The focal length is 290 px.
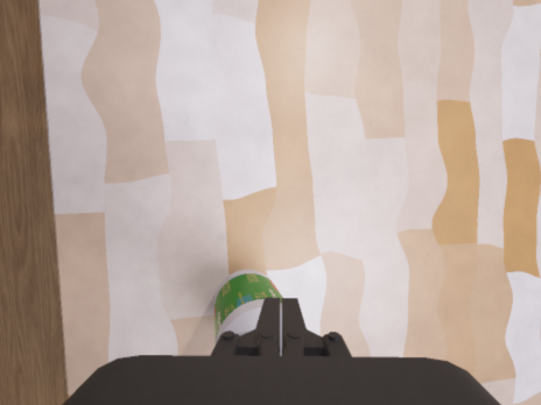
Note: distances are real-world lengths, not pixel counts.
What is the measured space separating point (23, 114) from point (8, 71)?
12.3cm

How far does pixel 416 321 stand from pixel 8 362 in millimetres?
1117

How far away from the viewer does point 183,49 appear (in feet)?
0.898

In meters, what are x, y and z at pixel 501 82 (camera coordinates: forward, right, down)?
(0.347, 0.284, -0.147)

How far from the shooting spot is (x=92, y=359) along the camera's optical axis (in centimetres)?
26.5

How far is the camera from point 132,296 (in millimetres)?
270

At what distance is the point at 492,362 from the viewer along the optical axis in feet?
1.167

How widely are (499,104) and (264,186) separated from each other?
0.311 m

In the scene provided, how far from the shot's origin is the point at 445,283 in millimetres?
339

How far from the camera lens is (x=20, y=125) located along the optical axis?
841 millimetres

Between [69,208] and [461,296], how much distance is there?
1.422 ft

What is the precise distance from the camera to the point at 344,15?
0.999ft

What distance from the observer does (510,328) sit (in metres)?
0.360

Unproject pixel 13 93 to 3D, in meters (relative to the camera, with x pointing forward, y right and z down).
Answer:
(0.836, -0.730, -0.309)

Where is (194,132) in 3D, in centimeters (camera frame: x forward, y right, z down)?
(27.7, -7.3, -6.7)

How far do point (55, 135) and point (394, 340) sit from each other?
40.3cm

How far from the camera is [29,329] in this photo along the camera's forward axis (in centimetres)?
85.8
